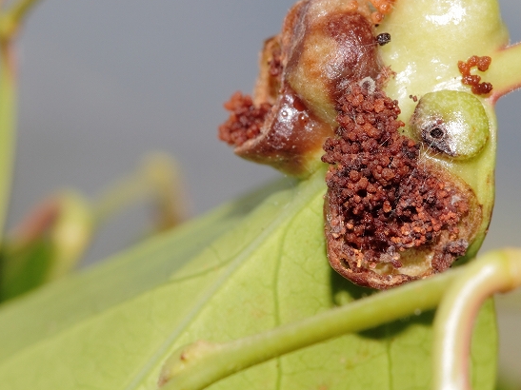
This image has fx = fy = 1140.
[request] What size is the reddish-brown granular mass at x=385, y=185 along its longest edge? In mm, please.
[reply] 10 mm
